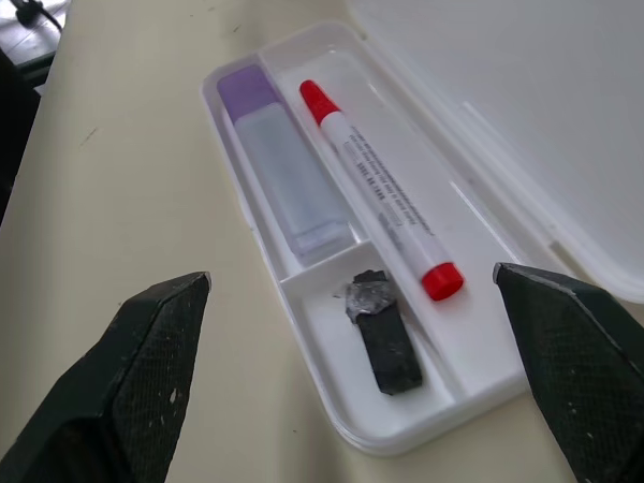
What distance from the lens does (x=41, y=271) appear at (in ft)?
0.634

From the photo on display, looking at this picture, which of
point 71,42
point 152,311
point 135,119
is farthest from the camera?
point 71,42

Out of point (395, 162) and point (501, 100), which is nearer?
point (501, 100)

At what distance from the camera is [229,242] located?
18.0cm

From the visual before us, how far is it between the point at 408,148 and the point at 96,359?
15.4 centimetres

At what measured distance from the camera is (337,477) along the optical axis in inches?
5.01

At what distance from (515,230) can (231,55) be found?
7.52 inches

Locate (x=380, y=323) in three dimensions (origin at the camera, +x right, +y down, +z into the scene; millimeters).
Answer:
(19, 26, 137)

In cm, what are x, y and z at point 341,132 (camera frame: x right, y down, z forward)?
(0.9, -4.7, 18.2)

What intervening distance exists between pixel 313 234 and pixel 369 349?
0.180 ft

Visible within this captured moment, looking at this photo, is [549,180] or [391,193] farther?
[391,193]

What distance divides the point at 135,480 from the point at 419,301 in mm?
108

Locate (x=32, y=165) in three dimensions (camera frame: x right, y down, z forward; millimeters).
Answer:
(-165, -43, 236)

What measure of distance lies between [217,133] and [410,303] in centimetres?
12.4

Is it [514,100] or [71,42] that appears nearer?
[514,100]

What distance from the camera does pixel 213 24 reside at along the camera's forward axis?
27.4 cm

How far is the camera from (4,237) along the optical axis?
0.210 meters

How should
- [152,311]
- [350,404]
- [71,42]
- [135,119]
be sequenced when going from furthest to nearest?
[71,42], [135,119], [350,404], [152,311]

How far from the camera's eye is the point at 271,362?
0.150 meters

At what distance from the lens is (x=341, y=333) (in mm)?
149

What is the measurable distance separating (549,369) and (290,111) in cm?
16.1

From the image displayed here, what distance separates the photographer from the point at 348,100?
0.685 feet

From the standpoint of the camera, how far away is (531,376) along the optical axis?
3.42 inches
